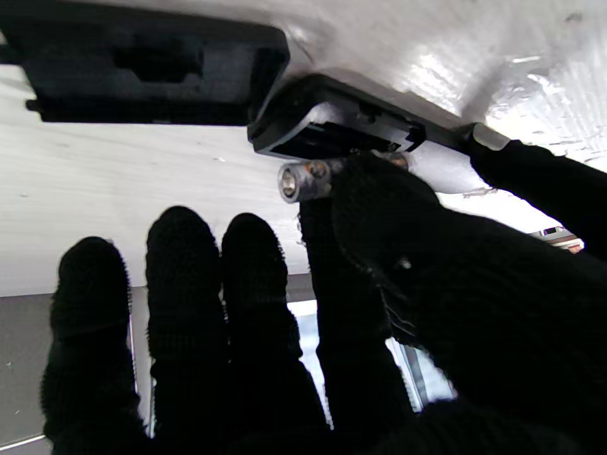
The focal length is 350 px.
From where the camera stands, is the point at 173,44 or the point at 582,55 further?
the point at 582,55

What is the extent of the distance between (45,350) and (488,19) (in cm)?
46.9

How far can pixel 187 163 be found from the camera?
14.0cm

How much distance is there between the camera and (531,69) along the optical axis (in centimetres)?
12.0

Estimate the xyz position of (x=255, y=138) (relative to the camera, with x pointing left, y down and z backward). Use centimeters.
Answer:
(1.7, -3.0, -11.7)

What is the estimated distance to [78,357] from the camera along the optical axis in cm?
8.4

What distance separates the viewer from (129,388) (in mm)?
88

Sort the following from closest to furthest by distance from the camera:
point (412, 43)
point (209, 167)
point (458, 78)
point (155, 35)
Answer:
1. point (155, 35)
2. point (412, 43)
3. point (458, 78)
4. point (209, 167)

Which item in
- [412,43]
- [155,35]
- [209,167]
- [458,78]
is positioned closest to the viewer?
[155,35]

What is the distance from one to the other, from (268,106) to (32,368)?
0.42 metres

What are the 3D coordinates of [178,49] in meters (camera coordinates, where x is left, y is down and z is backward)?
(0.028, -0.040, -0.076)

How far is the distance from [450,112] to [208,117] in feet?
0.31

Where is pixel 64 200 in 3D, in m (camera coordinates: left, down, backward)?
(0.106, -0.012, -0.149)

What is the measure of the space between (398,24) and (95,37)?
7.0 centimetres

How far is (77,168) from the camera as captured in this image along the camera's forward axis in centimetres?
12.5

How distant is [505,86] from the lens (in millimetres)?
127

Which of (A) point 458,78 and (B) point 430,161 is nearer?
(A) point 458,78

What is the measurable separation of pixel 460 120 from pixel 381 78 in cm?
5.7

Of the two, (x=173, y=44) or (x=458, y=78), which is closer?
(x=173, y=44)

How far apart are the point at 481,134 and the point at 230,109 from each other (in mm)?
107

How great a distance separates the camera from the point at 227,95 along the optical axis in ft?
0.31

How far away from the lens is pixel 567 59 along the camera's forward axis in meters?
0.12

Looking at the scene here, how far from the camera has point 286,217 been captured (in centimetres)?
25.0
